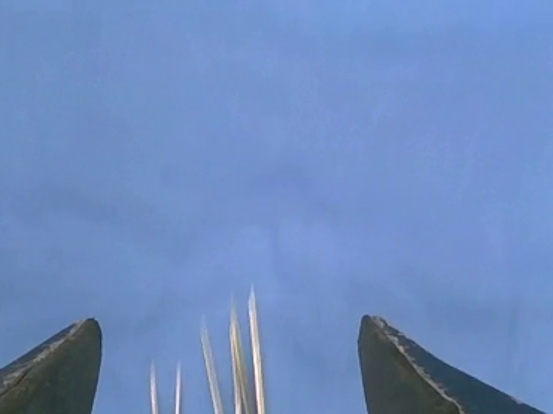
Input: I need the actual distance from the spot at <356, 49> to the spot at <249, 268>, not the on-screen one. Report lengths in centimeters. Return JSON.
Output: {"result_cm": 14.3}
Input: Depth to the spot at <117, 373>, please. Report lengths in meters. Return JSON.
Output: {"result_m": 0.336}
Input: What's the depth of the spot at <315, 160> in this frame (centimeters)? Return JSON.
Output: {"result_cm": 34.3}
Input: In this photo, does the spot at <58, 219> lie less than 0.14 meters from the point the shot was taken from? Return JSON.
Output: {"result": false}
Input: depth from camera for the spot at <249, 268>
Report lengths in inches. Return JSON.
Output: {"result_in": 13.4}
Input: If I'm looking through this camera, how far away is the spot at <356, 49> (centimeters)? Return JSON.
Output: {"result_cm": 34.5}
